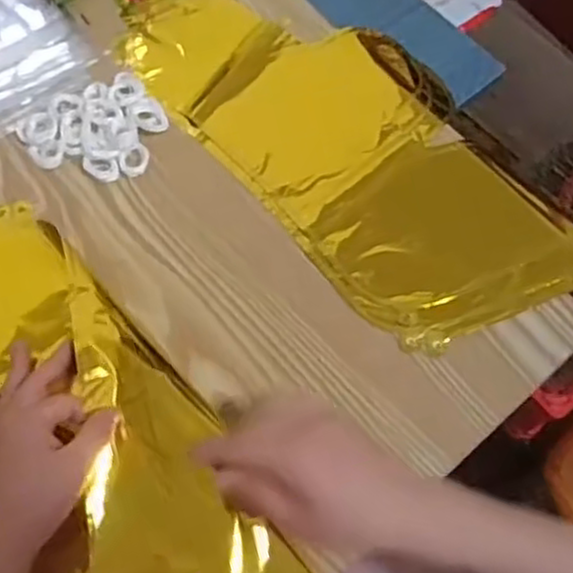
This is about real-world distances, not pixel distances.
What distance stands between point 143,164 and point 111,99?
0.067 metres

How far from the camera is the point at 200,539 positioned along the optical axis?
1.530 ft

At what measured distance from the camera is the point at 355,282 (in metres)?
0.551

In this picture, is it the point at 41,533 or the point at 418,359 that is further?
the point at 418,359

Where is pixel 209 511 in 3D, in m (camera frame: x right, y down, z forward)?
(-0.048, 0.142, 0.470)

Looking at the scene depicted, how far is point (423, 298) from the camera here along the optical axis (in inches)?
21.30

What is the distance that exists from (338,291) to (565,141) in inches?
18.44

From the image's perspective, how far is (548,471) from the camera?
83.9cm

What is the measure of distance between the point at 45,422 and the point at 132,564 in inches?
4.04

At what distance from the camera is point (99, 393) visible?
0.478 meters

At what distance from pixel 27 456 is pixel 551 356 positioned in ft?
1.167

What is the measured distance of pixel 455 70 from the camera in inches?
25.99

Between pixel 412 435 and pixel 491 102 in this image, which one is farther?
pixel 491 102

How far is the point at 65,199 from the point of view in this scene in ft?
1.888

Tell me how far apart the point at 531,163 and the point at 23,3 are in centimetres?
56.4

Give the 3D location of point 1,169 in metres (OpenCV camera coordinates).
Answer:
(-0.223, -0.092, 0.586)

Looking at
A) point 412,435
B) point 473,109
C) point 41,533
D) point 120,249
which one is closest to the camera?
point 41,533

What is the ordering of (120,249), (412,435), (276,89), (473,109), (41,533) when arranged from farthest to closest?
(473,109) > (276,89) > (120,249) > (412,435) > (41,533)

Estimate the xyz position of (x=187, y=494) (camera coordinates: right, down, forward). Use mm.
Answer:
(-62, 132, 472)

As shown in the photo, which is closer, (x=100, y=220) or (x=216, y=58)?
(x=100, y=220)

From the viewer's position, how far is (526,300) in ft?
1.784

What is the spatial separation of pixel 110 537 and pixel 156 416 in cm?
7.7

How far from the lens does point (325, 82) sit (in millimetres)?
619
